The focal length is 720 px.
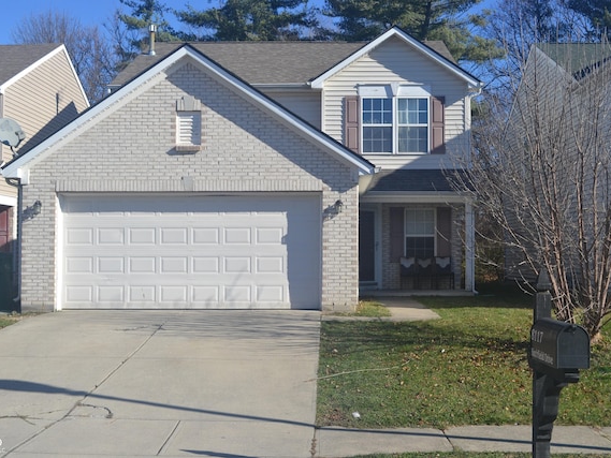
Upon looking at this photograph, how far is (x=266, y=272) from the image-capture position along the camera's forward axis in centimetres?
1361

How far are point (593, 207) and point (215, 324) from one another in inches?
249

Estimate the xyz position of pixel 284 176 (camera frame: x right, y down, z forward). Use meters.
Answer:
(-0.40, -0.98, 13.41)

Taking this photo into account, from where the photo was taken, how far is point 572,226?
381 inches

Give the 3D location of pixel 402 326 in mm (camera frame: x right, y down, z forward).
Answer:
(1607, 1624, 11986)

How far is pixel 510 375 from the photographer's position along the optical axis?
901cm

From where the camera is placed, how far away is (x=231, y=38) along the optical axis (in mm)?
33395

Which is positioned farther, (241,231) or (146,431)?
(241,231)

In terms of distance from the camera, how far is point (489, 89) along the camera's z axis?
47.4ft

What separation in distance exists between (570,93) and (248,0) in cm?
2571

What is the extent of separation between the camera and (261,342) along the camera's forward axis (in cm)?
1094

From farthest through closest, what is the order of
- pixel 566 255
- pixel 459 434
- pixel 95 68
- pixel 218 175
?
pixel 95 68, pixel 218 175, pixel 566 255, pixel 459 434

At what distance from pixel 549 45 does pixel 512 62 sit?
16.2 feet

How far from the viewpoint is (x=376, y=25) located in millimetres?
32021

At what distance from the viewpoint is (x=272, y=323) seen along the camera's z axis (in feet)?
40.7

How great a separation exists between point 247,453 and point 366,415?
160 centimetres

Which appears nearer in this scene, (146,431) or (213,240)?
(146,431)

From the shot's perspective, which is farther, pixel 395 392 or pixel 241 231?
pixel 241 231

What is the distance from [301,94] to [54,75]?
8980 millimetres

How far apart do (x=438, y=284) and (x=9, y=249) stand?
11.5 meters

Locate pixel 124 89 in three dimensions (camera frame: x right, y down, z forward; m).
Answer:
(-3.34, -2.57, 13.33)

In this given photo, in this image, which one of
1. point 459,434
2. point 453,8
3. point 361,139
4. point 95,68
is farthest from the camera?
point 95,68

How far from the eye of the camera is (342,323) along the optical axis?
40.4ft
